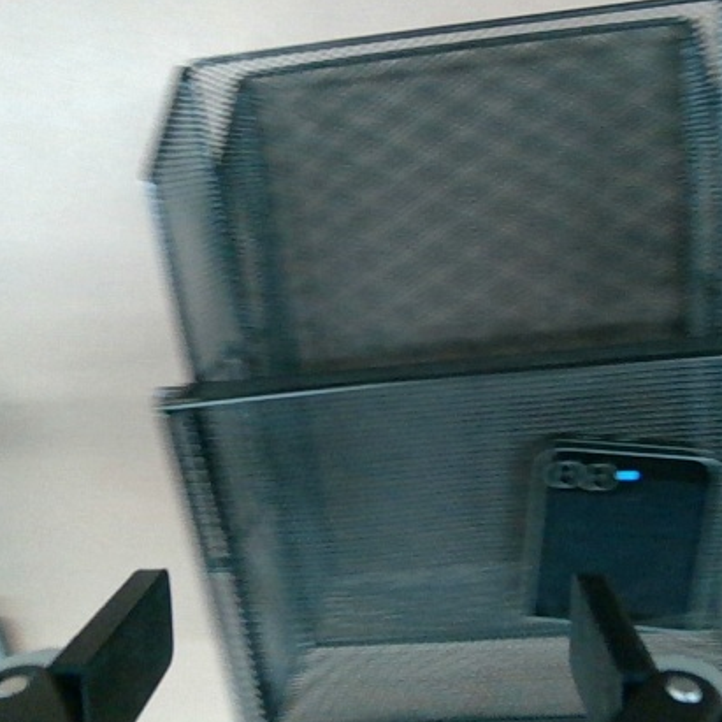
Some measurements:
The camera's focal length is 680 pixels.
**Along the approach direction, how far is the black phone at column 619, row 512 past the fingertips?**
~10.9 cm.

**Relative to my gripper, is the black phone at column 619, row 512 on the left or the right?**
Right.

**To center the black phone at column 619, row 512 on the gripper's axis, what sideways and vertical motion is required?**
Right 9.2 cm, down 2.2 cm.

